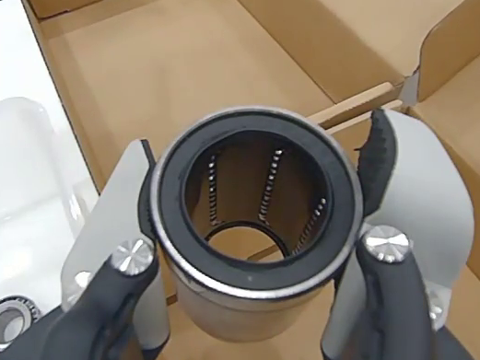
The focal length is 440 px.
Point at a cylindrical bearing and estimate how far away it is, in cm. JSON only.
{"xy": [263, 170], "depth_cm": 12.2}
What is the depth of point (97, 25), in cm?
45.7
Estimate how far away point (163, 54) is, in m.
0.423
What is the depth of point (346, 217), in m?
0.099
